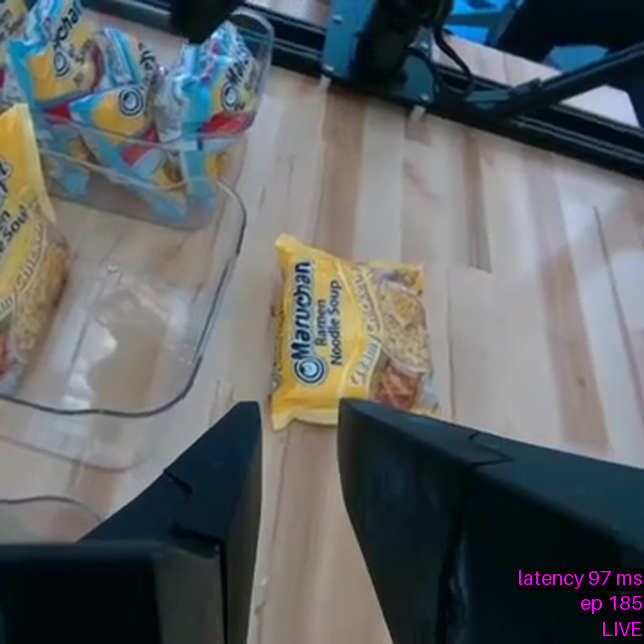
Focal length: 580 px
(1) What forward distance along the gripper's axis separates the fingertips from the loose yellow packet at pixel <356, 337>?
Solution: 28.9cm.
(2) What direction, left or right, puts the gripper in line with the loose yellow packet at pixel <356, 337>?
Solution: Right.
